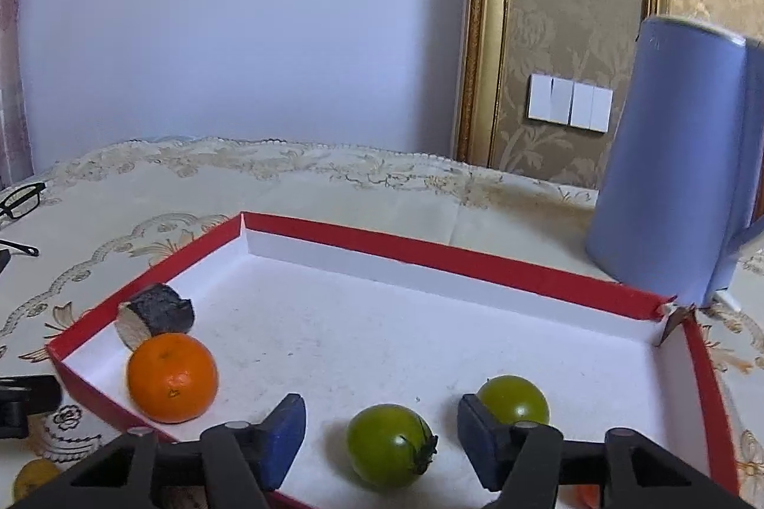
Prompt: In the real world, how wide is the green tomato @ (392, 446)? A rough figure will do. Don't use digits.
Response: thirty-two millimetres

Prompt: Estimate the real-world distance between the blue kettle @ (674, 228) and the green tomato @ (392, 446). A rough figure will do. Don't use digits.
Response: two hundred eighty-one millimetres

